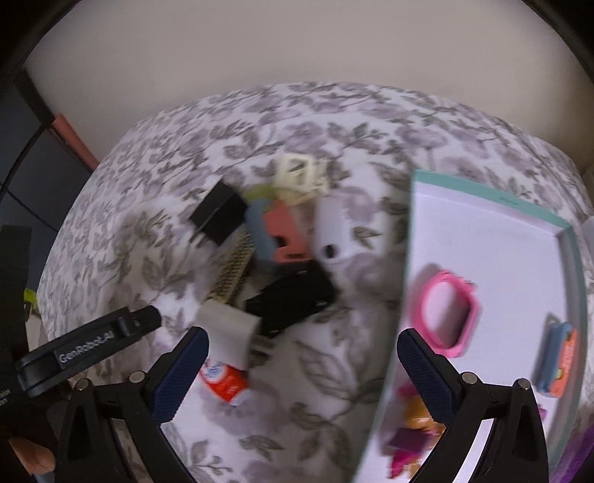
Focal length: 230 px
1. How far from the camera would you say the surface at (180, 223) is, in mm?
roughly 244 mm
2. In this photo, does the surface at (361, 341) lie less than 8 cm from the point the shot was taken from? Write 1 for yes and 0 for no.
0
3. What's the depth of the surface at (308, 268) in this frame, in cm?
roughly 15 cm
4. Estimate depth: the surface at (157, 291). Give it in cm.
roughly 21 cm
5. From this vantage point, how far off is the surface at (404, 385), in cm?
roughly 13 cm
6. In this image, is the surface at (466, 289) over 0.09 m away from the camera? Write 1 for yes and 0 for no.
1
